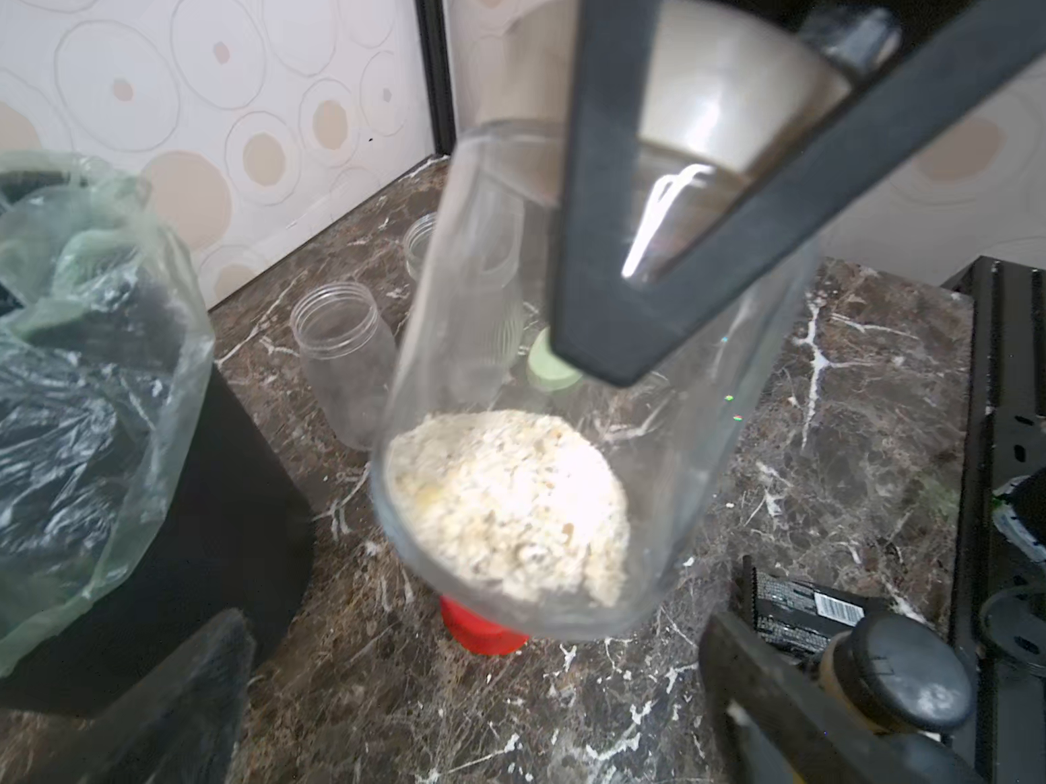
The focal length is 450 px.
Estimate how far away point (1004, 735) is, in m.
0.250
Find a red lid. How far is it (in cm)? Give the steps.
Location: (487, 639)
Edges: (442, 617), (514, 650)
Span in the image = √((514 − 442)² + (650 − 617)²) = 79 px
True span ≈ 5.0 cm
Depth = focal length × true span / span in the image = 450 × 5.0 / 79 = 28.5 cm
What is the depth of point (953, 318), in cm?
44.0
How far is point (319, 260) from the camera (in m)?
0.598
